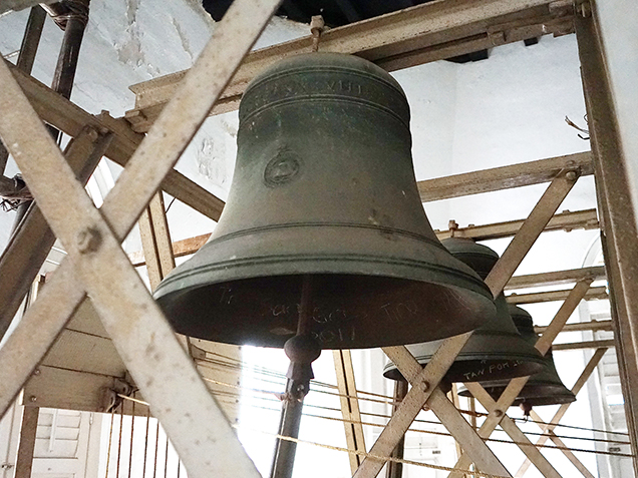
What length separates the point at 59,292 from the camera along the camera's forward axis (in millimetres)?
738

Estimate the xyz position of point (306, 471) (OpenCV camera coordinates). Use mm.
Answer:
(-94, 1747, 4882)

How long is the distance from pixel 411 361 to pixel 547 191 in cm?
61

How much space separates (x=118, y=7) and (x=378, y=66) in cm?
310

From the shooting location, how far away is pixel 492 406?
9.67ft

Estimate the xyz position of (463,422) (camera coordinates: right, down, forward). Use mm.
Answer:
(396, 501, 1781)

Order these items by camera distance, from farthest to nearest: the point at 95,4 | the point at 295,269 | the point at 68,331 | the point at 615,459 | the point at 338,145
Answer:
the point at 615,459, the point at 95,4, the point at 68,331, the point at 338,145, the point at 295,269

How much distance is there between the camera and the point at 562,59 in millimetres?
5425

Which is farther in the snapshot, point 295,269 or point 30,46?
point 30,46

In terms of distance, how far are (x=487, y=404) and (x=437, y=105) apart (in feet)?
10.7

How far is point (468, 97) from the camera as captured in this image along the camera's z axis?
5.68 meters

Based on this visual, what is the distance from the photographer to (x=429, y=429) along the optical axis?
5276mm

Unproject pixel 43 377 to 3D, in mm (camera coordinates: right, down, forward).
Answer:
(-688, 346, 1617)

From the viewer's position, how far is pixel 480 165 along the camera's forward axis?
541cm

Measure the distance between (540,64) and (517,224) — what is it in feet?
12.0

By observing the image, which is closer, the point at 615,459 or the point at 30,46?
the point at 30,46

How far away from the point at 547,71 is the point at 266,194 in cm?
501

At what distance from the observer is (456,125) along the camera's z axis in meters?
5.63

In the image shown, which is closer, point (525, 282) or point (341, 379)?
point (341, 379)

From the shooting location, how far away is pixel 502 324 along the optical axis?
177cm

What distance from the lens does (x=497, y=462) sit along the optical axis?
68.0 inches

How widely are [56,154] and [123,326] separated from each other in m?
0.25

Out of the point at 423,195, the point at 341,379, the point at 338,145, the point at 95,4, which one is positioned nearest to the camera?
the point at 338,145
